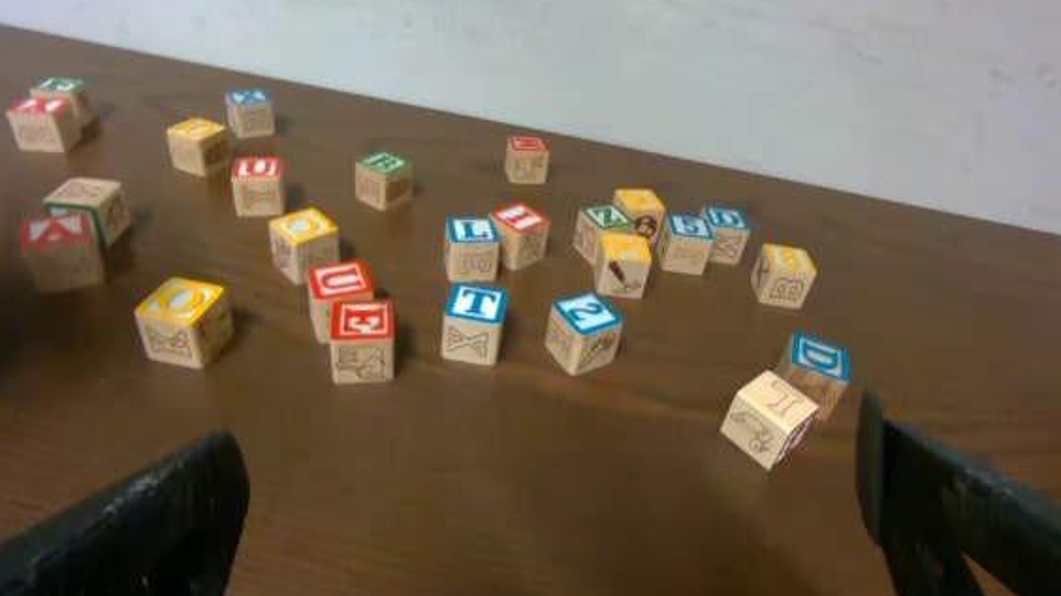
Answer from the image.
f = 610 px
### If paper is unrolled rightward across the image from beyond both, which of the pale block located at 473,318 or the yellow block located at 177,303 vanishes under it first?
The yellow block

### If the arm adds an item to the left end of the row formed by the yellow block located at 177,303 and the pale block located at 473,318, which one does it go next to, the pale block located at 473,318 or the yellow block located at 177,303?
The yellow block

